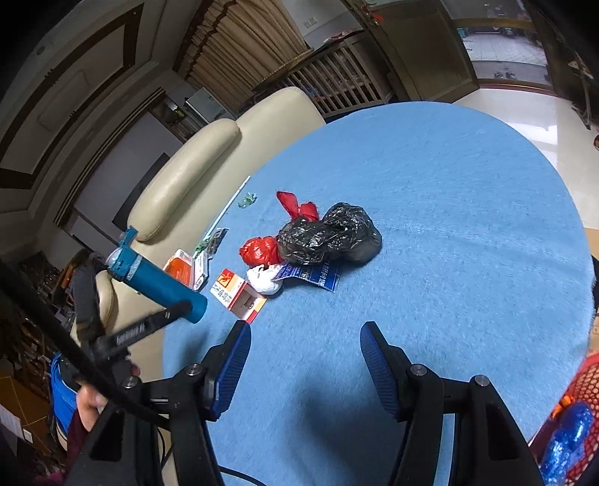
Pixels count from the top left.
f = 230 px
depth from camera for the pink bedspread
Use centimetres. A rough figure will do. Not visible.
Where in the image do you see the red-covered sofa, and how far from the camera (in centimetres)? Not in the image.
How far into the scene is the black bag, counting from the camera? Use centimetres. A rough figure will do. 24 cm.
